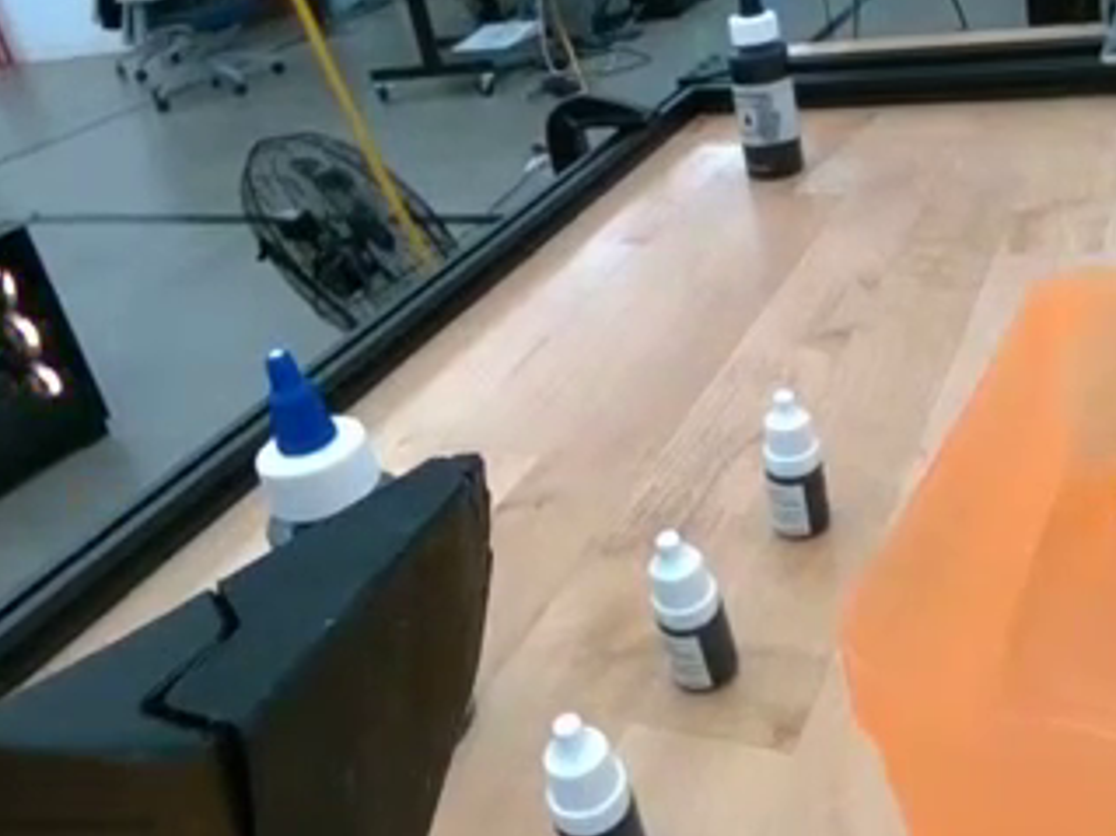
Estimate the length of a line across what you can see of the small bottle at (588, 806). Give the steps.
Actual size ≈ 1.8 cm
Opposite edges: (551, 817), (632, 794)
Size in pixels = √((632 - 551)² + (817 - 794)²) = 84 px
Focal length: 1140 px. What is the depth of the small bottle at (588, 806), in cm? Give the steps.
Distance from the camera = focal length × actual size / size in pixels = 1140 × 1.8 / 84 = 24.4 cm
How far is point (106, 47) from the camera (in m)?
5.587
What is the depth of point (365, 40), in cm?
516.8
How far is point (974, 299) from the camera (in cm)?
49.1
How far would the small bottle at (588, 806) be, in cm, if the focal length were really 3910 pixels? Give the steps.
Distance from the camera = focal length × actual size / size in pixels = 3910 × 1.8 / 84 = 83.8 cm
